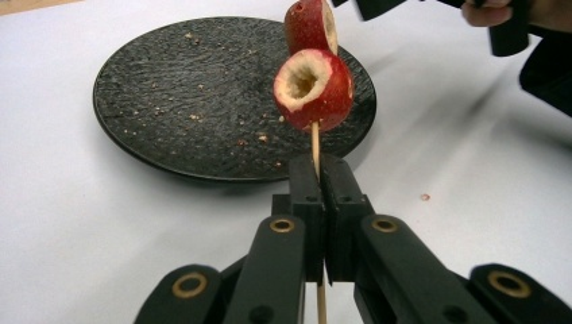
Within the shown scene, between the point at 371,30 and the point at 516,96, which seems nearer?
the point at 516,96

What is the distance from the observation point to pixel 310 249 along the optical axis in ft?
0.255

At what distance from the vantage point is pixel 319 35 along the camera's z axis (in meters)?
0.100

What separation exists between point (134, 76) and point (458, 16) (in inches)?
17.21

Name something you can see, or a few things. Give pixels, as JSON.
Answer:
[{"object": "thin wooden skewer", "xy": [315, 145]}]

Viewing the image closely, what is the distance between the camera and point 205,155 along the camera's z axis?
179mm

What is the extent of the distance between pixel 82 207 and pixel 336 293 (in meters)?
0.149

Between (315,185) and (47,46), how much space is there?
0.313m

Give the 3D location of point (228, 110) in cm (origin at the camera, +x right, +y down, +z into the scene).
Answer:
(-4.3, -3.9, 22.0)

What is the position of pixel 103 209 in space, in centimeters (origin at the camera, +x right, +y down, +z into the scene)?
(-10.5, 2.7, 16.7)

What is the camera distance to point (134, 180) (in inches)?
7.19

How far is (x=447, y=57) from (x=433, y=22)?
0.098 m

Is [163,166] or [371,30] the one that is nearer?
[163,166]

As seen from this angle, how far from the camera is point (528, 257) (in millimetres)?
174

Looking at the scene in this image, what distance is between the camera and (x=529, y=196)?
206mm

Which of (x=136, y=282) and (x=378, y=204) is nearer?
(x=136, y=282)

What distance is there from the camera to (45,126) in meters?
0.204

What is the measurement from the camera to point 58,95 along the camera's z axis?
8.92 inches
